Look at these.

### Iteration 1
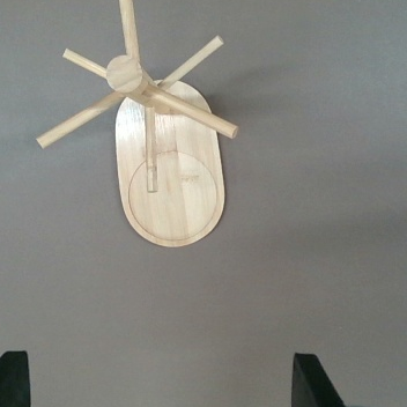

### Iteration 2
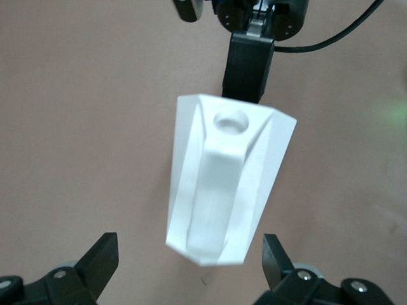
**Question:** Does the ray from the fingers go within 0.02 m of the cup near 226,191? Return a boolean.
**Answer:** False

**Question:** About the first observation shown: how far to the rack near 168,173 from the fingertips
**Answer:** Approximately 0.440 m

